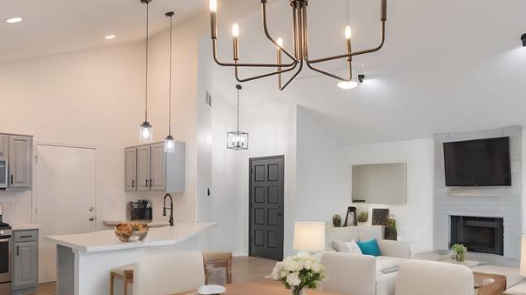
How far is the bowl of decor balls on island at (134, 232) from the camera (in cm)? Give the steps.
Opposite edges: (114, 233), (149, 229)
Physical size ≈ 31.1 cm
Size in pixels = √((149 − 114)² + (233 − 229)²) = 35 px
Focal length ≈ 410 px
Depth = focal length × physical size / size in pixels = 410 × 31.1 / 35 = 364.3 cm
